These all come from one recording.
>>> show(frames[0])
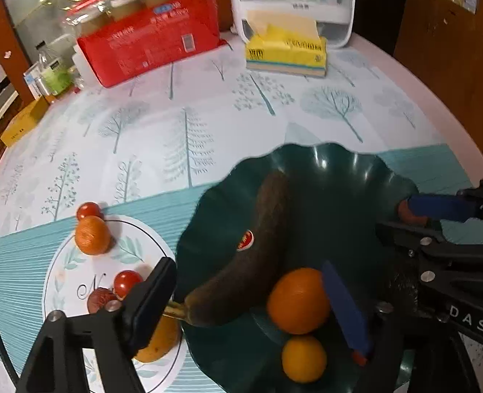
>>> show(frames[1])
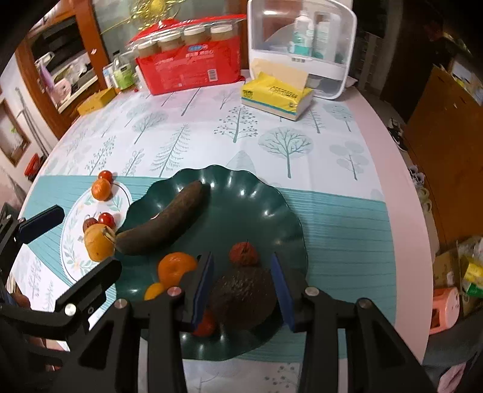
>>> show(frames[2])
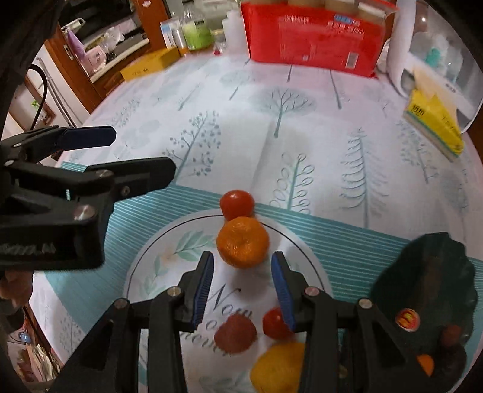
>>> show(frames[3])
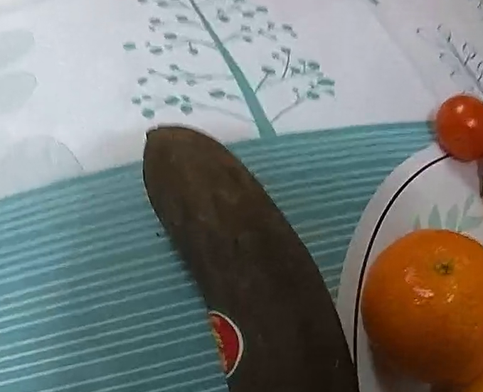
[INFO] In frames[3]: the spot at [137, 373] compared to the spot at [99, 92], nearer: The spot at [137, 373]
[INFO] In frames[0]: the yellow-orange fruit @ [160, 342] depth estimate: 0.123 m
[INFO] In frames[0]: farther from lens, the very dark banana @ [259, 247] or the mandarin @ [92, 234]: The mandarin
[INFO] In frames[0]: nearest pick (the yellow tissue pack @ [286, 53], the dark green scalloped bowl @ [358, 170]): The dark green scalloped bowl
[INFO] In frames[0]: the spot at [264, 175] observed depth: 0.204 m
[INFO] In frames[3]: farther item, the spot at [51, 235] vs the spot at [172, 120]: The spot at [172, 120]
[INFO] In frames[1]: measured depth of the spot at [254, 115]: 0.352 m
